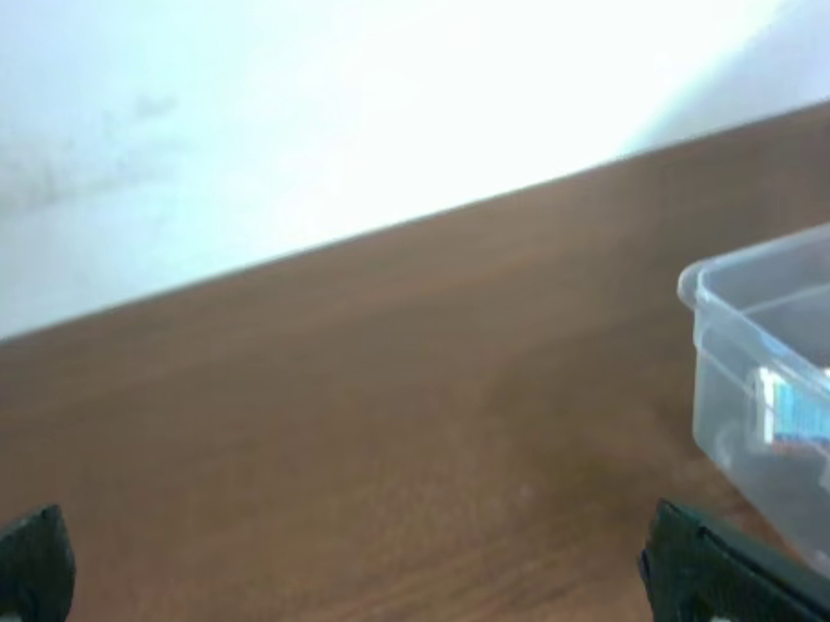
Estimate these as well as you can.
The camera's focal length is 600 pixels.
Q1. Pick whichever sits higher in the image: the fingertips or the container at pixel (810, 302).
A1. the container at pixel (810, 302)

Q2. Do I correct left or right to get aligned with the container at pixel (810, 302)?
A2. right

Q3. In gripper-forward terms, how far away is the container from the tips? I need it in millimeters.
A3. 200

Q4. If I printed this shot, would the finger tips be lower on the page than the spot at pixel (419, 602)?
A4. no

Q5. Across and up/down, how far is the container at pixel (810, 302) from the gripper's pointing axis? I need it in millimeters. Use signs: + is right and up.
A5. [225, -48]

